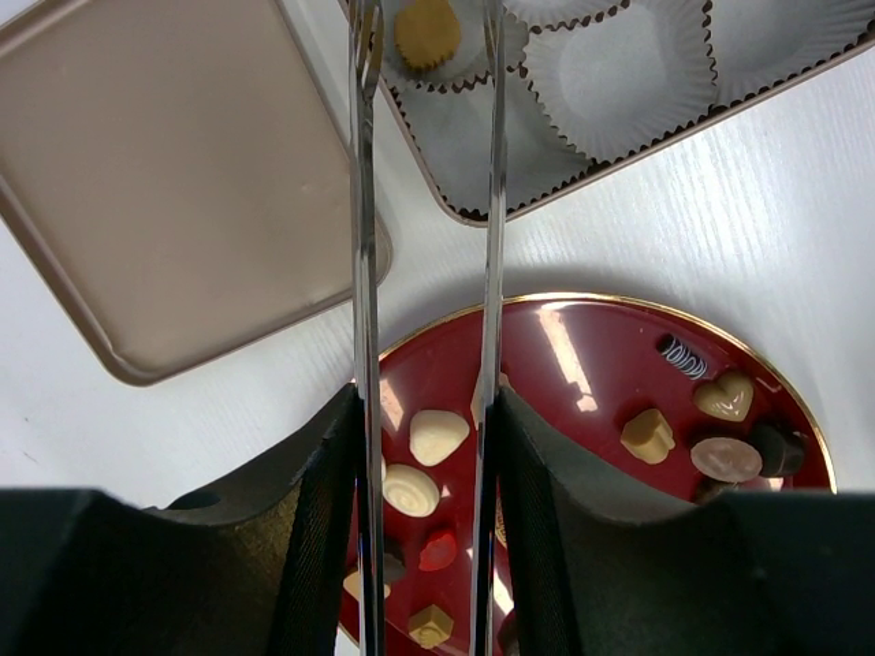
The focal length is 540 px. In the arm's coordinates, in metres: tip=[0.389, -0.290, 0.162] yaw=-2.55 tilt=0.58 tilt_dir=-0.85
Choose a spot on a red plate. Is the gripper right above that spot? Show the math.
Red plate: pixel (581, 358)
Where the gripper would land: (452, 284)
Error right in the image ≈ 0.070 m
Error up in the image ≈ -0.039 m
Image right, in the arm's axes = (cos(yaw), sin(yaw)) = (cos(-2.55), sin(-2.55)) = (-0.830, -0.558)
Image up, in the arm's axes = (-sin(yaw), cos(yaw)) = (0.558, -0.830)
Move = error right × image right + error up × image up = 0.070 × (-0.830, -0.558) + (-0.039) × (0.558, -0.830) = (-0.080, -0.007) m
Goal = tip + move = (0.389, -0.290) + (-0.080, -0.007) = (0.309, -0.297) m
Distance to move = √((-0.080)² + (-0.007)²) = 0.080 m
Lined up (within 0.02 m)? 0.080 ≥ 0.02, so no
